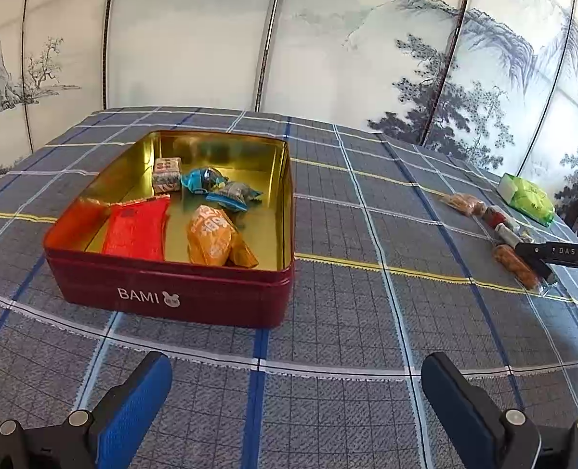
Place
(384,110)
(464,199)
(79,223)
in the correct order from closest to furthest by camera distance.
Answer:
(79,223), (464,199), (384,110)

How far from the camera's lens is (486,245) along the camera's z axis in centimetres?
34.9

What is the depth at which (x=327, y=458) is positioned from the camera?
0.409 feet

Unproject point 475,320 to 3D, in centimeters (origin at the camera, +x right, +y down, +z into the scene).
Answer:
(17.2, 7.5, 22.7)

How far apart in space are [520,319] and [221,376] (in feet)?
0.98

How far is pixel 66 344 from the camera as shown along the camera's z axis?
0.15m

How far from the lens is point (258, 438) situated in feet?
0.43

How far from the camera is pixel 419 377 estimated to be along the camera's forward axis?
17.4 centimetres

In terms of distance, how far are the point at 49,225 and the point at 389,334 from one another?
33.9 cm

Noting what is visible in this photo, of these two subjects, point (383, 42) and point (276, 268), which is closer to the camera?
point (276, 268)

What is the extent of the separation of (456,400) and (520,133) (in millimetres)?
1153

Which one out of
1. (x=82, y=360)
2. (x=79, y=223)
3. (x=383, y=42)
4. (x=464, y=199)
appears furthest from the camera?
(x=383, y=42)

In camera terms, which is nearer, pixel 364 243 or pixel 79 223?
pixel 79 223

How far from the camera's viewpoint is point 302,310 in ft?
0.69

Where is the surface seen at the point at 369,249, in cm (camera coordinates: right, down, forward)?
(7.9, 1.4, 28.4)

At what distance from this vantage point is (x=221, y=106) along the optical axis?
788 mm

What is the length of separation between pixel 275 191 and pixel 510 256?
0.32m

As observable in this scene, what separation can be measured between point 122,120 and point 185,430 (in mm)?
626

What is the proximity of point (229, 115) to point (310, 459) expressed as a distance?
634mm

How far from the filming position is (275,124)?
0.59 m

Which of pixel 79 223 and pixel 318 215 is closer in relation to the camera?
pixel 79 223

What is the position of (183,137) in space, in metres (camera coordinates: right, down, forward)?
(-0.131, -0.124, 0.343)

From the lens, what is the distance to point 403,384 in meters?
0.17
